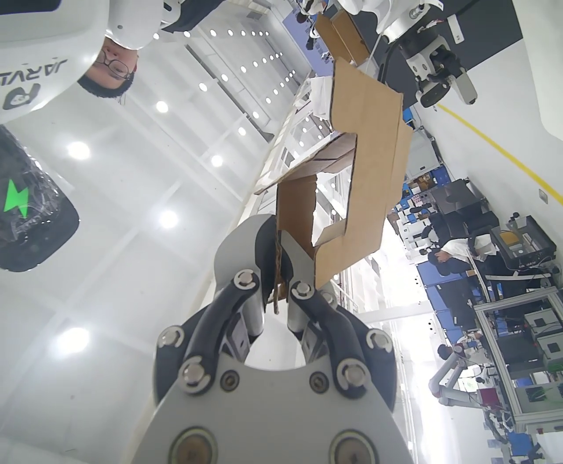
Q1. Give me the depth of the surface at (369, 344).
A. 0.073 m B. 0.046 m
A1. A.

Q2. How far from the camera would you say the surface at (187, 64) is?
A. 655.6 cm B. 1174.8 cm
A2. A.

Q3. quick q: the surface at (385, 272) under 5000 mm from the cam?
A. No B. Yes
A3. A.

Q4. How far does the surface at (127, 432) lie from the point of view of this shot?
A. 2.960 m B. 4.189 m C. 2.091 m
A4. B.

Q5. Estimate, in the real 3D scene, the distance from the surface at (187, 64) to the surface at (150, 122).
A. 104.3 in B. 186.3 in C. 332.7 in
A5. A.

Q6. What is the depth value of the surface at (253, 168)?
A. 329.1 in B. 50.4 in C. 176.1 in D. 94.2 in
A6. A.

